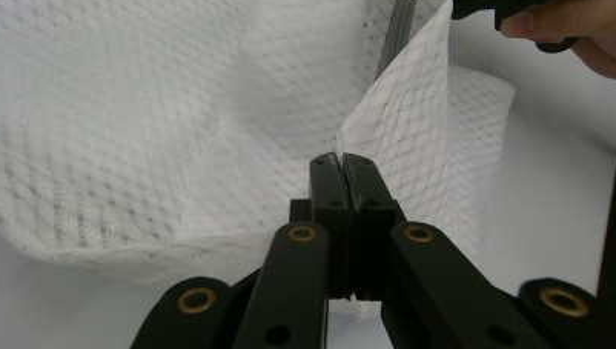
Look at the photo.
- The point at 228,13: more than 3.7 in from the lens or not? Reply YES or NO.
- YES
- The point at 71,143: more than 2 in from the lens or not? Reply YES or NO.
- YES
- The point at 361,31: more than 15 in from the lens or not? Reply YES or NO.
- NO
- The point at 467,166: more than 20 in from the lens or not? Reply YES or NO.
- NO
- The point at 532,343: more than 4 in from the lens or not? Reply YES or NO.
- NO
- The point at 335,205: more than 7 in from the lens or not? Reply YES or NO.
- NO
